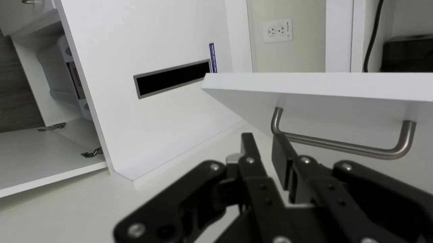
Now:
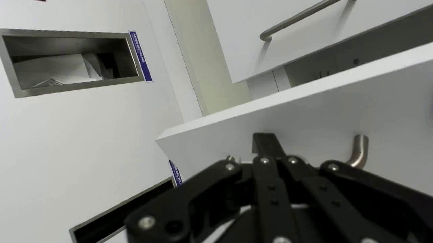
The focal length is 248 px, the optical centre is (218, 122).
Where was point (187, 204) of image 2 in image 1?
on the gripper
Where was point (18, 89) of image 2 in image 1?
out of view
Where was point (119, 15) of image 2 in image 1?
out of view
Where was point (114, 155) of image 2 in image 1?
[168, 26]
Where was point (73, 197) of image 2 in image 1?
[136, 53]
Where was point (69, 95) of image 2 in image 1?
out of view
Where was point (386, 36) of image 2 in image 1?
out of view
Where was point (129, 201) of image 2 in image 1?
[175, 71]
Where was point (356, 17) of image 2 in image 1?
out of view
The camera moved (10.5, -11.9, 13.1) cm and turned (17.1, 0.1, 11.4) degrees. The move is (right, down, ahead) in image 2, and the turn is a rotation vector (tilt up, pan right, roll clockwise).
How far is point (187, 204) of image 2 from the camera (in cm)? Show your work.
Match in image 1: it moves with the camera, so can't triangulate
Estimated depth ≈ 9.4 cm
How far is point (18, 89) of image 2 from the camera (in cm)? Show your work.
Match in image 1: out of view, so can't triangulate
Estimated depth ≈ 58.0 cm
